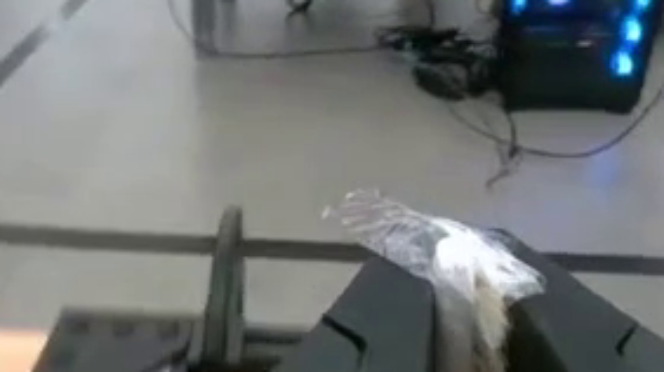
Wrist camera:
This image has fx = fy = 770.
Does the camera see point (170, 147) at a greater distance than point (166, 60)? no
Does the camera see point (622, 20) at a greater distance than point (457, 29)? no
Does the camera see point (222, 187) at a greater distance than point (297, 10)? no
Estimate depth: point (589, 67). 236 centimeters
